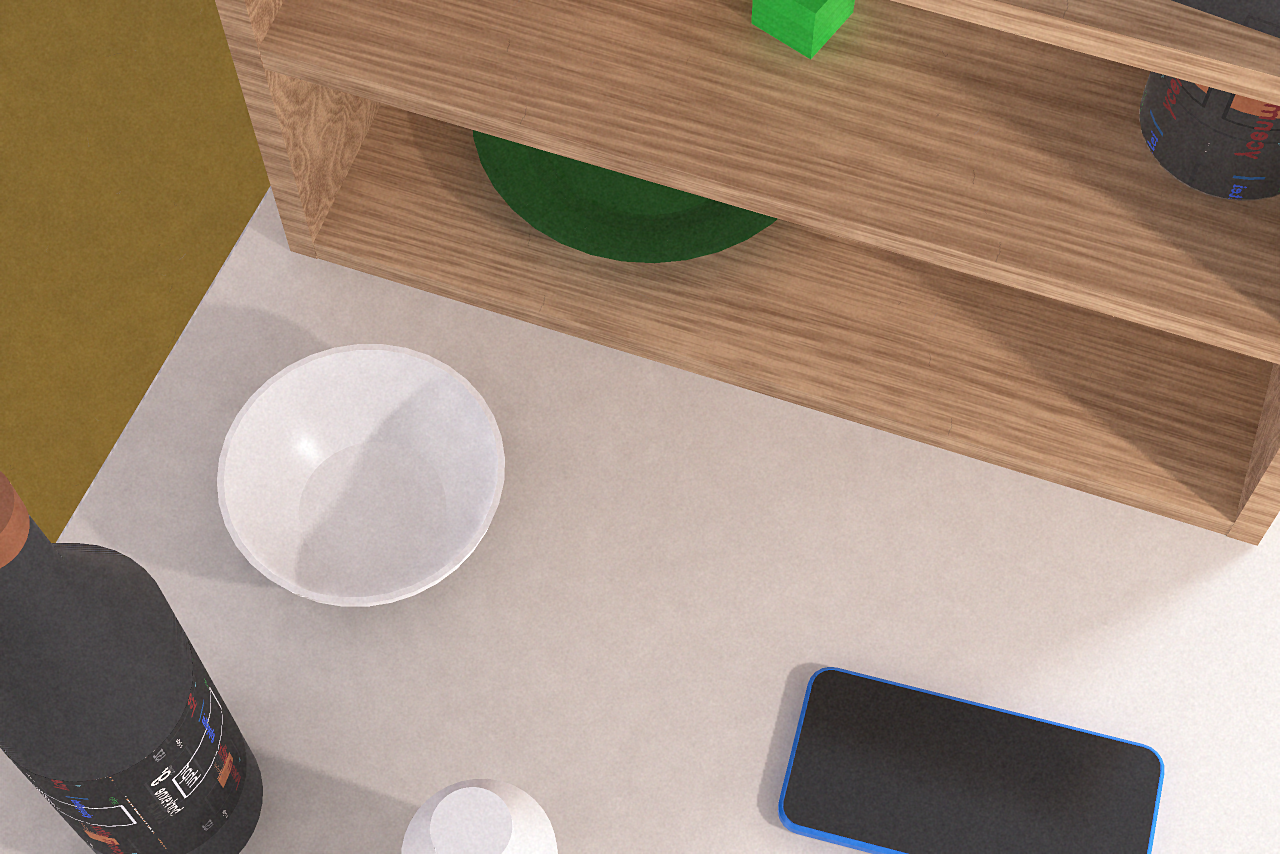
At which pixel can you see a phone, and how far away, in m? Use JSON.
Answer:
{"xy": [960, 776], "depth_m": 0.886}

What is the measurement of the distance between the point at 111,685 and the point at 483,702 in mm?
237

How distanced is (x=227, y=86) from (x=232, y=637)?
1045 mm

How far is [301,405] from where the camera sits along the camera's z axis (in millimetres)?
949

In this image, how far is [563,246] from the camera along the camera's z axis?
39.30 inches

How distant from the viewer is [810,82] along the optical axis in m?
0.85

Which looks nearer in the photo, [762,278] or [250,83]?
[250,83]

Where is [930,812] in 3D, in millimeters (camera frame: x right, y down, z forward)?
(121, 161, 880)

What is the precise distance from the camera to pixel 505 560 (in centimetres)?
94.1

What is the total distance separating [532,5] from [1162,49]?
0.29 m

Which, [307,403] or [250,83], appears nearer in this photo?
[250,83]

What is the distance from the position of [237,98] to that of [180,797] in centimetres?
117.3

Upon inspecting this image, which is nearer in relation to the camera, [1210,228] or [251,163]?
[1210,228]

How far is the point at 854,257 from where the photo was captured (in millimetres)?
994

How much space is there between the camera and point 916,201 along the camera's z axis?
0.83m

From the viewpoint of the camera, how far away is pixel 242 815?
0.86 meters

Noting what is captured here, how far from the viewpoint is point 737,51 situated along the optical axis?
0.86 m

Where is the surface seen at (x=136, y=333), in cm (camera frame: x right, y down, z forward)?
(-42.2, -7.8, 176.2)
